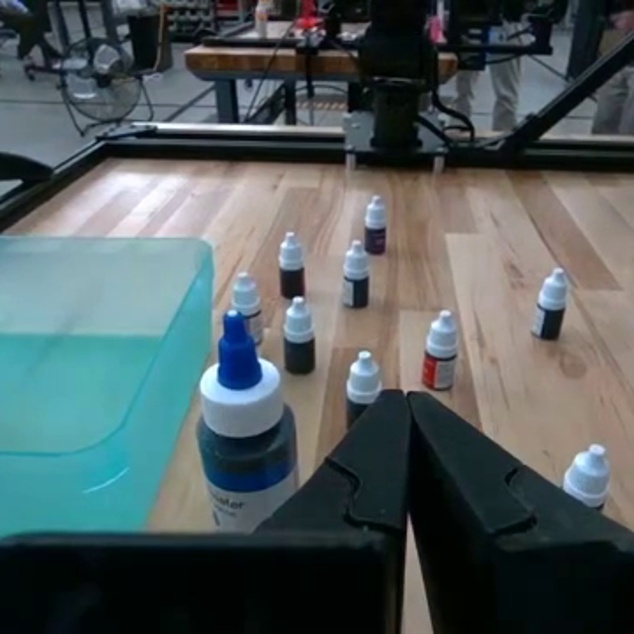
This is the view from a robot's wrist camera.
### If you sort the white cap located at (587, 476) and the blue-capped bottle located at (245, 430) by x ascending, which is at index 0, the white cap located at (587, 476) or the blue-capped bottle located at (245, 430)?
The blue-capped bottle.

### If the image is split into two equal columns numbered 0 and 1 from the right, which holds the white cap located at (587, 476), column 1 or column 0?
Column 0.

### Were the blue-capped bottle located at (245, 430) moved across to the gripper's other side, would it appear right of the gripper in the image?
Yes.

